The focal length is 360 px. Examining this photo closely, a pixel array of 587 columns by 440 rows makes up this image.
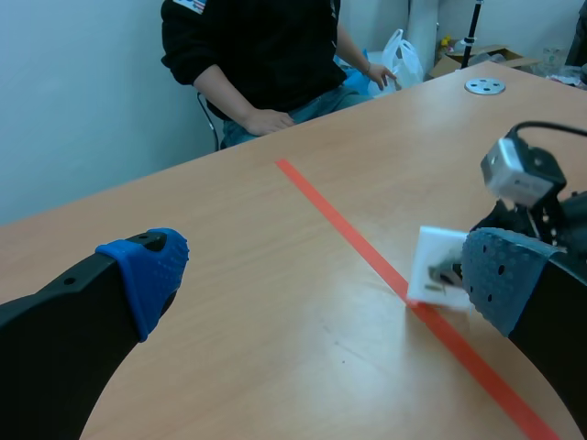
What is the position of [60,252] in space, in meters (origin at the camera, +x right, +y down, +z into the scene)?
(-0.331, 0.036, 0.500)

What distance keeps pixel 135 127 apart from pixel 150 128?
0.044 meters

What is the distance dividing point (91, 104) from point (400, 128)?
2.420 ft

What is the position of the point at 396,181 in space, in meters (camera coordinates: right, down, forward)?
(0.149, -0.068, 0.539)

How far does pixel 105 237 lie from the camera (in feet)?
1.682

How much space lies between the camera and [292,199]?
53.2 centimetres

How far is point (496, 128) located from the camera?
2.036ft

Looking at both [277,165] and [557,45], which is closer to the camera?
[277,165]

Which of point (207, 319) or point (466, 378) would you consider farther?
point (207, 319)

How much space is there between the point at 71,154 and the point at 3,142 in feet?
0.456

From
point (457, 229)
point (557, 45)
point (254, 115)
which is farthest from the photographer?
point (557, 45)

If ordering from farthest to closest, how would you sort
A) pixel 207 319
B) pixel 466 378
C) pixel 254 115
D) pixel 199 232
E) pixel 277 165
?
pixel 254 115, pixel 277 165, pixel 199 232, pixel 207 319, pixel 466 378

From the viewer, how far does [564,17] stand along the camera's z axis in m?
2.222

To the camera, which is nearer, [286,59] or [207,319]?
[207,319]

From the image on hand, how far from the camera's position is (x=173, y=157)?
3.620 feet

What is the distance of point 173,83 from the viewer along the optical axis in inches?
38.95

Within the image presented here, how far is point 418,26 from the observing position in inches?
83.21

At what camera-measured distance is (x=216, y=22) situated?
806 millimetres

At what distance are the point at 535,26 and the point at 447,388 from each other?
2789 mm

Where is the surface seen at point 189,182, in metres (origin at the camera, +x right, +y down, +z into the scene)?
(-0.176, -0.072, 0.591)

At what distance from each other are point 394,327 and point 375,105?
19.89 inches

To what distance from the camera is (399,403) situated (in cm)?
31.3

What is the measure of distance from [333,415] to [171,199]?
1.302 ft
